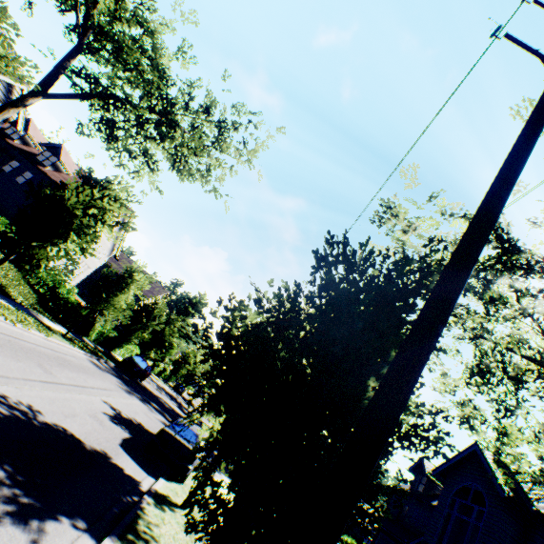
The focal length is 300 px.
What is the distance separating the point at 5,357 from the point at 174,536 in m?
7.12

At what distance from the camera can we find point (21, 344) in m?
11.9

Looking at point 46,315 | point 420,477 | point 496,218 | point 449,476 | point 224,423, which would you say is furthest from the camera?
point 420,477

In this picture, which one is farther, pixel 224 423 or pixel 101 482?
pixel 101 482

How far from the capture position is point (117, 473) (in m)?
8.47

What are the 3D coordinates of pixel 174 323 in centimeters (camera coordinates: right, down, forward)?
(-1079, 580, 3471)

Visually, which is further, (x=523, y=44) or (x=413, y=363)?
(x=523, y=44)

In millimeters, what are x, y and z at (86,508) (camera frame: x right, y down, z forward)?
(-3573, 4575, 6058)

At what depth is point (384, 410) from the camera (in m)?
1.98

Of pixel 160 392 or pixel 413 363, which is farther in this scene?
pixel 160 392

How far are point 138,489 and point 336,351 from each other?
8.27 m

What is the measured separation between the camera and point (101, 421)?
1109 centimetres

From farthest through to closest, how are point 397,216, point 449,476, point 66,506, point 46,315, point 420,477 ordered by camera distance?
point 420,477
point 46,315
point 449,476
point 397,216
point 66,506

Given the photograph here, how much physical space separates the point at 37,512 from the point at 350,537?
42.8 metres

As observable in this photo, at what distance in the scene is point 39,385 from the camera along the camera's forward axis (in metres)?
9.65

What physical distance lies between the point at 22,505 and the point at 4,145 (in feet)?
134

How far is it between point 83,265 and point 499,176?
139 feet

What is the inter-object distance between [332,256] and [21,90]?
29.9 meters

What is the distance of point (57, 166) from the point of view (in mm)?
33928

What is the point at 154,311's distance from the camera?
26.9 metres

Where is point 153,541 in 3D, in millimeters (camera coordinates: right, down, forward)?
(-2475, 5704, 6560)

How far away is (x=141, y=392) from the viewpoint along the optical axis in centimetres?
2390

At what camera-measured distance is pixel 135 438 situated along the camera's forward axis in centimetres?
1246
